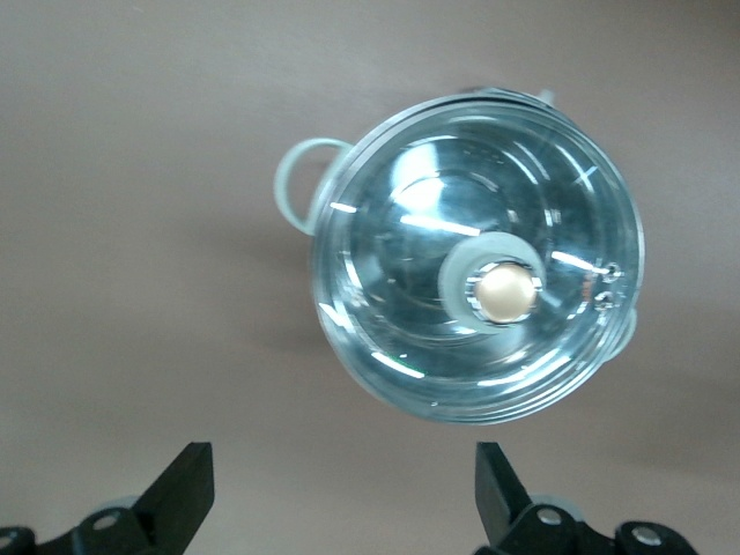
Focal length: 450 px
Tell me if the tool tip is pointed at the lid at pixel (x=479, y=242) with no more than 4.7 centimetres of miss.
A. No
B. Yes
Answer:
A
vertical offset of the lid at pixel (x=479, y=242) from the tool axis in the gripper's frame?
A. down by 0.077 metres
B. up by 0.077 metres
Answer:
B
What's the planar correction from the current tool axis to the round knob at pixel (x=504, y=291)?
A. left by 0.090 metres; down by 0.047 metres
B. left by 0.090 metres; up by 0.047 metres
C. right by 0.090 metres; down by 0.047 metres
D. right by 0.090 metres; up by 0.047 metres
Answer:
D
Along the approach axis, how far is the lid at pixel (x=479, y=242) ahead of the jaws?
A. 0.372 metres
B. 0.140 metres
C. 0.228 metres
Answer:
B
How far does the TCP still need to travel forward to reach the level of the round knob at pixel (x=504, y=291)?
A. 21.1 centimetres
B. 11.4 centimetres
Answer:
B
